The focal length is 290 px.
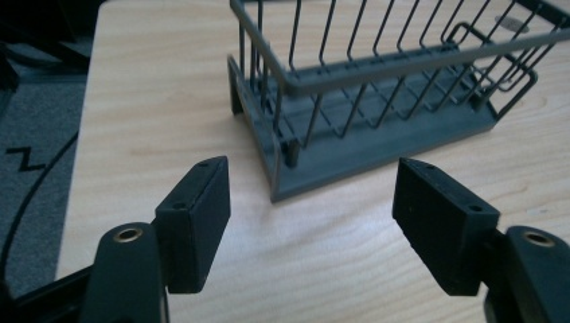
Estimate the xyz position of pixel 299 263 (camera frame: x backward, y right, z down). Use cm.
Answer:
(-18.5, 0.9, 6.4)

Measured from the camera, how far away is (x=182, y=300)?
164 mm

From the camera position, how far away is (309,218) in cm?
20.4

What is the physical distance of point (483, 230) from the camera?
0.221 feet

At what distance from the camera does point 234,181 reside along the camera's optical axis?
8.41 inches

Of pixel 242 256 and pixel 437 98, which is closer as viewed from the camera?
pixel 242 256

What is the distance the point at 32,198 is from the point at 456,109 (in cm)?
101.5

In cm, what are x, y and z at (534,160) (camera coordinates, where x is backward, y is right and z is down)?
(-26.3, 22.6, -0.1)

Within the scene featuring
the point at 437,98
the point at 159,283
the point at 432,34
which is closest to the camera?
the point at 159,283

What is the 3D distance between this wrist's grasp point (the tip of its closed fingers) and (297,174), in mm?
91

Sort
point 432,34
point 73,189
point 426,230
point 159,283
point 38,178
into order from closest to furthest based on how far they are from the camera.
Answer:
point 159,283 < point 426,230 < point 73,189 < point 432,34 < point 38,178

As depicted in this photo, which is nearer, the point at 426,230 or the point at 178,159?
the point at 426,230

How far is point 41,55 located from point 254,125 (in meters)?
1.32

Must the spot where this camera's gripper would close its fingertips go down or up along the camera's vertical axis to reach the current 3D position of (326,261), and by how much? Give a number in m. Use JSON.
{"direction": "down", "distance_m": 0.057}

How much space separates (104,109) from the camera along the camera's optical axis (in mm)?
239

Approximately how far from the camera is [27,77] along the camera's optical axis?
3.432 feet

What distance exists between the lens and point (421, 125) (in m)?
0.24

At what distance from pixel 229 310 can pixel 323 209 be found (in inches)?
3.52

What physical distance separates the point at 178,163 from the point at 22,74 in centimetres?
124.5

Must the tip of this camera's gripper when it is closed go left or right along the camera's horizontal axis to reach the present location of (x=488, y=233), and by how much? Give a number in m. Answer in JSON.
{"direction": "right", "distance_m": 0.038}

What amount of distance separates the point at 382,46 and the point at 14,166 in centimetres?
104.6

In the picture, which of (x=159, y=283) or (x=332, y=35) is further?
(x=332, y=35)

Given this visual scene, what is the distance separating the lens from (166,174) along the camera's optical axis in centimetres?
20.9

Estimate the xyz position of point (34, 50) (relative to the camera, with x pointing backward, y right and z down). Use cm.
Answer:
(-110.6, -95.8, -42.5)

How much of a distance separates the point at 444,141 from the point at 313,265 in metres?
0.16

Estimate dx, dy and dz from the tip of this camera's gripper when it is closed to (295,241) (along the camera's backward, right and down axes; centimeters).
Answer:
(-8.0, -0.3, 4.5)

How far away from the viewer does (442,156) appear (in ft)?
0.83
